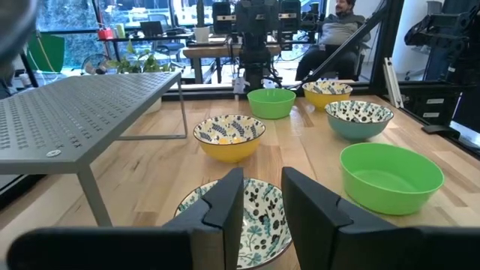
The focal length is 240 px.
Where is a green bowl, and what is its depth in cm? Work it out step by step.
Location: (267, 109)
Edges: (250, 103), (293, 103)
Size in pixels = 293 - 250 = 43 px
Physical size ~ 10.3 cm
Depth = focal length * physical size / size in pixels = 240 * 10.3 / 43 = 57.5 cm
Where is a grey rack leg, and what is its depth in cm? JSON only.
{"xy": [85, 175], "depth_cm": 19.4}
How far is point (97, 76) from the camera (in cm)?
45.0
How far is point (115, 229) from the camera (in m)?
0.036
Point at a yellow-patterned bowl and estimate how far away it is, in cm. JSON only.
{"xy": [229, 133], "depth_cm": 46.4}
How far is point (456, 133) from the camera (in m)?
0.467
